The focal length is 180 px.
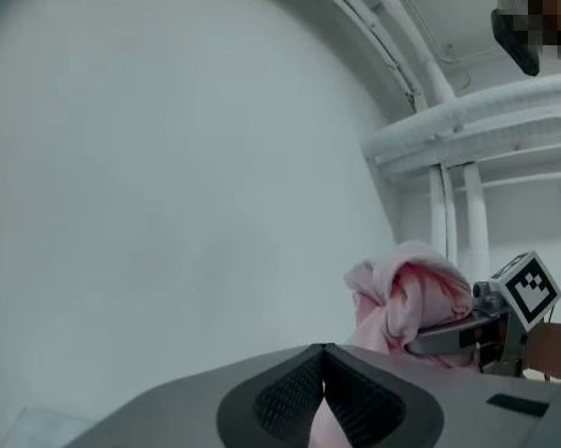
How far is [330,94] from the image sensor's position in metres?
0.885

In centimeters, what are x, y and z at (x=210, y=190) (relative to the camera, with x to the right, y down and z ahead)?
(-18.6, -9.0, 49.5)

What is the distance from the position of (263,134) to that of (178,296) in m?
0.545

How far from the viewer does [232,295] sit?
0.471 metres

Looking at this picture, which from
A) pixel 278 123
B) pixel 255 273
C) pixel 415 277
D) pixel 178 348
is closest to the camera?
pixel 415 277

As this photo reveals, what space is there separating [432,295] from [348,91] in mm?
1287

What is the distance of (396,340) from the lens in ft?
0.494

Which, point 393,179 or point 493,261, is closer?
point 493,261

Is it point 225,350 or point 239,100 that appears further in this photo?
point 239,100

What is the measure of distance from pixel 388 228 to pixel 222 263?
0.971 meters

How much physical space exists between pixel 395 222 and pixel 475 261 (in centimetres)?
58.8

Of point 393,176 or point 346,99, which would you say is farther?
point 393,176

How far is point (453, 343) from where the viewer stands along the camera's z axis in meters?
0.108

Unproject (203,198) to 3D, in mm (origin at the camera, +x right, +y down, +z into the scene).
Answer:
(-198, -67, 483)

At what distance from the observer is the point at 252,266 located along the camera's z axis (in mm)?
518

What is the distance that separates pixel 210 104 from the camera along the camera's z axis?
52.9 cm

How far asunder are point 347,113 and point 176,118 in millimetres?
866

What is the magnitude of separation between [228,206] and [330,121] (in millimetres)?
663

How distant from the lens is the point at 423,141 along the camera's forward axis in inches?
32.14

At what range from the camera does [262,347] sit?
476 millimetres

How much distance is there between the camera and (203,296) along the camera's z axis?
0.435 meters

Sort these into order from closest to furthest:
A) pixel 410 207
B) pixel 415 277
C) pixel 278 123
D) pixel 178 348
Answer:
pixel 415 277, pixel 178 348, pixel 278 123, pixel 410 207

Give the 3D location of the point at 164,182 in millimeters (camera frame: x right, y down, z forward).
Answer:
(-283, -105, 438)
